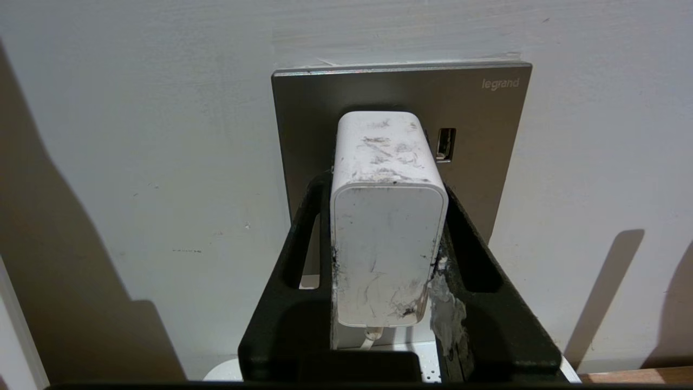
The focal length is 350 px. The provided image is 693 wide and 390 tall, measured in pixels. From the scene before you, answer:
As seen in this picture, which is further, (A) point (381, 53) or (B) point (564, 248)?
(B) point (564, 248)

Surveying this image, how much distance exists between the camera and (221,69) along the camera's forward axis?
0.399 feet

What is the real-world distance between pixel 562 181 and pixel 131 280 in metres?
0.205

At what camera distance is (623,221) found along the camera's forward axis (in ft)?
0.548

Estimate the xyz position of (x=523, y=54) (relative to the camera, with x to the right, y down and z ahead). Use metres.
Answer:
(0.063, -0.052, 0.125)

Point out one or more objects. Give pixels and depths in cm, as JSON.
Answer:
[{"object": "white adapter", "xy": [387, 216], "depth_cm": 9.3}, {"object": "grey wall socket", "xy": [400, 97], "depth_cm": 12.1}]

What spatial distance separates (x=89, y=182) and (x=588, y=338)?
279 millimetres

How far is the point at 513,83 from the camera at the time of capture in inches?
4.74

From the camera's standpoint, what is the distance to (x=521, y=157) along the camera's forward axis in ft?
0.478

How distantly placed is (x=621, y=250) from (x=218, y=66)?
206 mm

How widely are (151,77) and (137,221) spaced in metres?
0.064

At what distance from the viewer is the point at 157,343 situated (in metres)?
0.193

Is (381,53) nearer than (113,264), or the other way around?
(381,53)

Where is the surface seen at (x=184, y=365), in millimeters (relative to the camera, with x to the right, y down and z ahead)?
(-95, 97, 204)

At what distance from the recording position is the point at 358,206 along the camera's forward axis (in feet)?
0.300

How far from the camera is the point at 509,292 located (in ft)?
0.259

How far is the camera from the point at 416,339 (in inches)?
8.04
